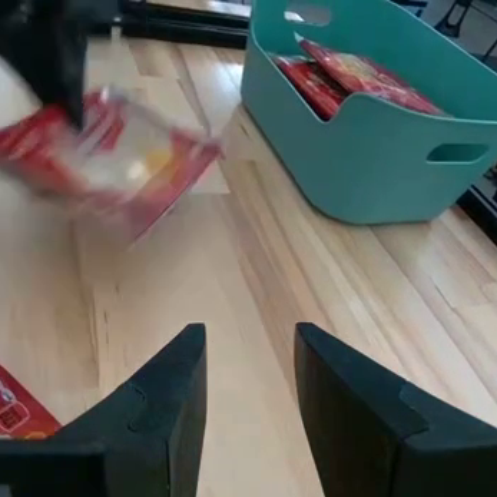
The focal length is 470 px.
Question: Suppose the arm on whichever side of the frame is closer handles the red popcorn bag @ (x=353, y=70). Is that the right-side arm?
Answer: Yes

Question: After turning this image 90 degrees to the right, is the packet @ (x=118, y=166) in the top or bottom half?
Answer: Top

